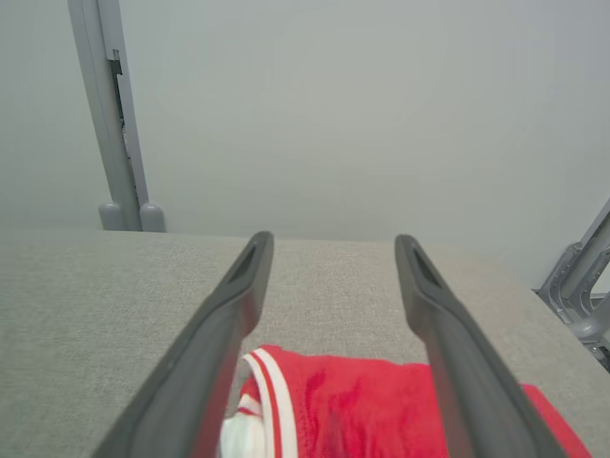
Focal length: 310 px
How far apart are the point at (89,70) and the point at (409,124) in real space, point to point?
A. 122.8 centimeters
B. 51.6 centimeters
C. 79.6 centimeters
Answer: B
What distance is there between the garment at pixel (359,407) and the point at (319,199)?
A. 47.2 centimeters
B. 24.3 centimeters
Answer: A
Estimate the camera's range to the point at (70,328).
A. 6.3 centimeters
B. 12.1 centimeters
C. 3.3 centimeters
D. 23.2 centimeters
Answer: D
Say which is more distant from the camera: the point at (89,70) or the garment at pixel (359,407).
A. the point at (89,70)
B. the garment at pixel (359,407)
Answer: A
camera to the point at (319,199) distance pls
A. 61.7 centimeters
B. 132.7 centimeters
C. 13.4 centimeters
D. 28.7 centimeters
Answer: A
I'm wondering how far the point at (70,328) is from the point at (515,140).
A. 114.0 centimeters
B. 184.7 centimeters
C. 70.4 centimeters
Answer: C
Estimate the real-world distance between the point at (347,434) and the point at (262,257).
A. 24.8 centimeters
B. 12.1 centimeters
Answer: B
how much deeper in the frame is the point at (409,124) than the point at (262,257)
A. 44.8 centimeters
B. 115.4 centimeters
C. 71.9 centimeters
D. 28.0 centimeters
Answer: A
